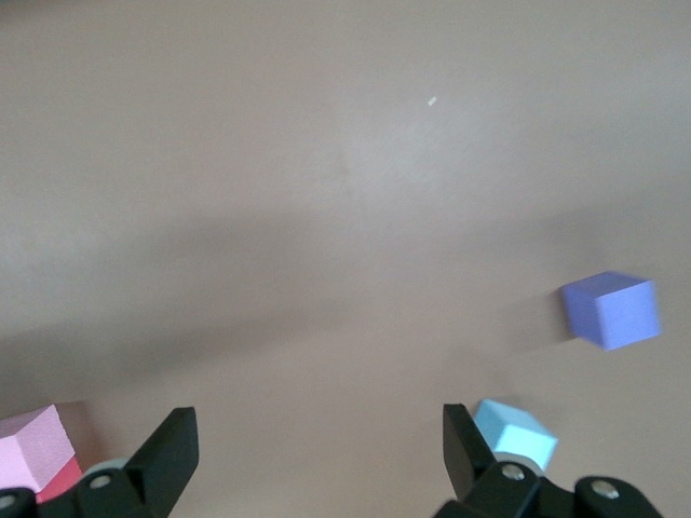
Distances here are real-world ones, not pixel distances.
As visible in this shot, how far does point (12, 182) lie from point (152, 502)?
16.29 inches

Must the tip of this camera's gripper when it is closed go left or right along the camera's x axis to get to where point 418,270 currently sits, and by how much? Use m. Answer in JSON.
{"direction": "right", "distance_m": 0.086}

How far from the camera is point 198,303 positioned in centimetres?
43.1

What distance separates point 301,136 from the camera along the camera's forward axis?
0.419 m

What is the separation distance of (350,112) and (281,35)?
0.099 metres

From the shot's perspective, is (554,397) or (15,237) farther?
(554,397)

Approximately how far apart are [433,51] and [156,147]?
0.293 m

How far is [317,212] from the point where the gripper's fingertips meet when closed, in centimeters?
29.0

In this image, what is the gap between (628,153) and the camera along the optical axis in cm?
45.9

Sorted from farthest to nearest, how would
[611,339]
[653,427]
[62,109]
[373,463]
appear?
[653,427], [373,463], [611,339], [62,109]

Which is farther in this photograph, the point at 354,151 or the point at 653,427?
the point at 653,427

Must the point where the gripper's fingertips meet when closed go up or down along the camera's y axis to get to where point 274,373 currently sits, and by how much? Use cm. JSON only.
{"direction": "down", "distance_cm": 6.2}

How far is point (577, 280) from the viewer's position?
0.474 metres

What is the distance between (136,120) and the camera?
401 millimetres

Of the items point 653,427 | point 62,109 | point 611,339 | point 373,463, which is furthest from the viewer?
point 653,427

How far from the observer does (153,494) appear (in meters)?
0.116

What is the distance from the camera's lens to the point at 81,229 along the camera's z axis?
16.09 inches

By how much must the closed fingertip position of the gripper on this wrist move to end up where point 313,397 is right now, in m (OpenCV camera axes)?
(-0.027, 0.091, 0.295)

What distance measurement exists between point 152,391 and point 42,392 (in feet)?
0.359

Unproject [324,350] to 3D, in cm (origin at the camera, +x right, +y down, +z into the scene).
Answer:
(-2.6, 9.7, 45.2)

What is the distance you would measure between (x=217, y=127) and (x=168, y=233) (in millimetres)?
116

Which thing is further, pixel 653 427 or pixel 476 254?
pixel 653 427

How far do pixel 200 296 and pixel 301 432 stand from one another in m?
0.187

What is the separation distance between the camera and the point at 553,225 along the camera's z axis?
0.461 metres

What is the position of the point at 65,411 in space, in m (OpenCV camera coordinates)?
(-0.295, 0.158, 0.432)

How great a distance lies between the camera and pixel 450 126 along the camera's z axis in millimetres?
434

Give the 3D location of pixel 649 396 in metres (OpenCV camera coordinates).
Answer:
(0.368, 0.166, 0.505)
